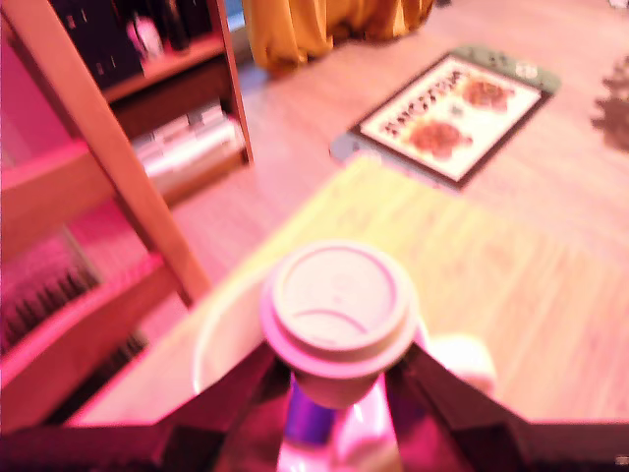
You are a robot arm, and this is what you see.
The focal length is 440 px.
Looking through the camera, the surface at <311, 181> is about 1.32m away.
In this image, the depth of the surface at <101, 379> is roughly 0.51m.
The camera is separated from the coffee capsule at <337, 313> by 0.10m.
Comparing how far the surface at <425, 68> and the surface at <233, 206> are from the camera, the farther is the surface at <425, 68>.
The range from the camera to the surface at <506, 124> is 1.47m.
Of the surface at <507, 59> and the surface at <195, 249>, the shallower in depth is the surface at <195, 249>.
